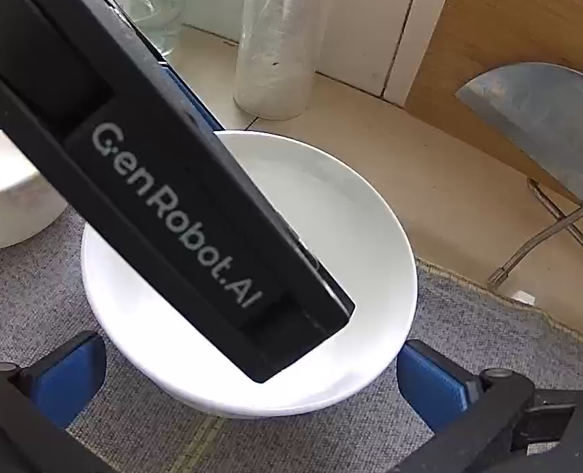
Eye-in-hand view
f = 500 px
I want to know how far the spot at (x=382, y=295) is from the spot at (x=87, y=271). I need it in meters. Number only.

0.09

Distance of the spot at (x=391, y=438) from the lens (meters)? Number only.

0.18

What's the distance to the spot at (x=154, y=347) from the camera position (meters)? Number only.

0.14

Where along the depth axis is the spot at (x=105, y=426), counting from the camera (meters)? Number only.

0.16

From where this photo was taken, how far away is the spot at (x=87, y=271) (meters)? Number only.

0.13

